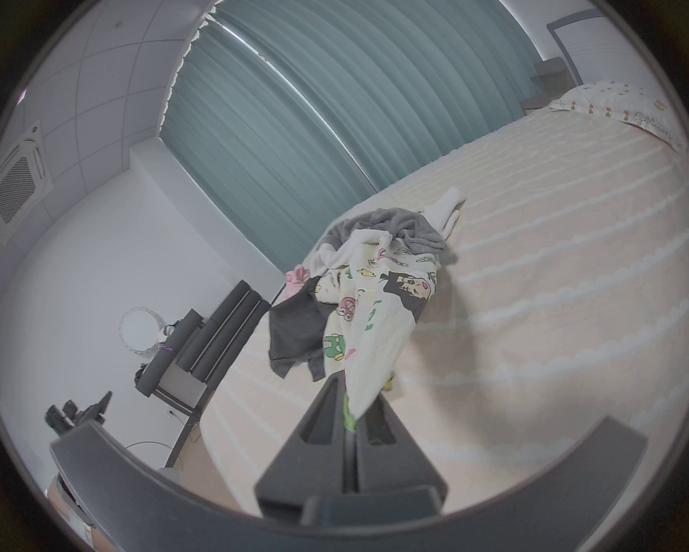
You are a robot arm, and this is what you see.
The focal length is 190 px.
Given pixel (265, 286) and pixel (409, 230), the farther one from the lens is pixel (265, 286).
Taking depth into account, pixel (481, 421) and pixel (265, 286) are 8.0 ft apart.
Depth-wise, pixel (276, 231) exceeds pixel (481, 421) by 6.2 ft.
Pixel (287, 234) has a depth from the camera of 6.6 ft.
The distance from the camera to pixel (482, 263) is 0.8 ft.
From the lens, pixel (381, 174) is about 4.3 ft away.
Pixel (482, 263) and pixel (381, 174) sit about 4.3 ft from each other.
The segment joining pixel (287, 234) and pixel (409, 230) has a length of 6.1 ft.
